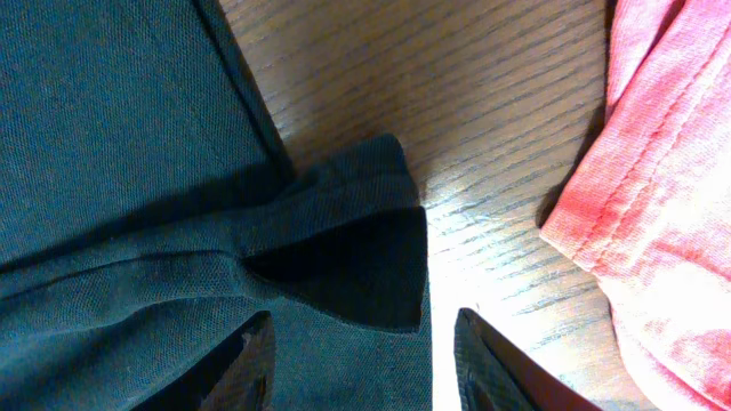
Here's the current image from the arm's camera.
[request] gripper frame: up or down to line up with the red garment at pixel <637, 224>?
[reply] up
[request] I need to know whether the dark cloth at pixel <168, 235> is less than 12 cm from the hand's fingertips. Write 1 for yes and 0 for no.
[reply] 1
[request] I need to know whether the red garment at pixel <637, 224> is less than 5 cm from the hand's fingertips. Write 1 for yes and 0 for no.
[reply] 0
